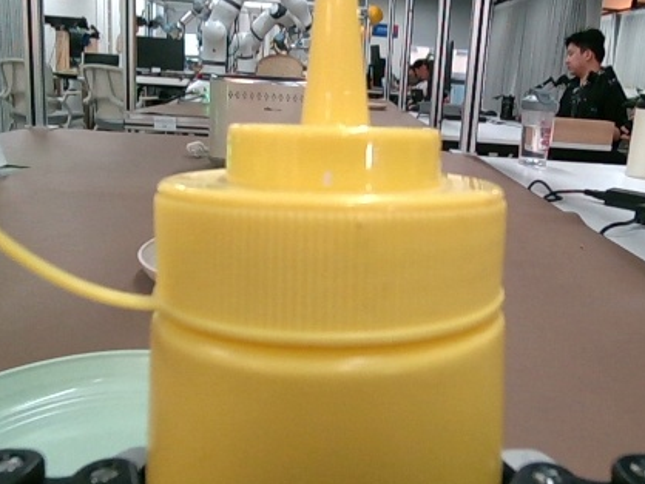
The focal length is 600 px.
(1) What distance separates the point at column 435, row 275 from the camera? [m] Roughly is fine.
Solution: 0.08 m
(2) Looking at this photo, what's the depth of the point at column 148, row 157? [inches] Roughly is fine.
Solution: 49 in
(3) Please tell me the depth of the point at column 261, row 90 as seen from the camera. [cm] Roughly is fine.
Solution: 111 cm
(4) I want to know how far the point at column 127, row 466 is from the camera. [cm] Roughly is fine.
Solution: 12 cm
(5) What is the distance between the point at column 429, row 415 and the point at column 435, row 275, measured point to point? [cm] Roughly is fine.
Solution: 2 cm
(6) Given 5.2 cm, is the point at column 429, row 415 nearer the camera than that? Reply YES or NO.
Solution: NO
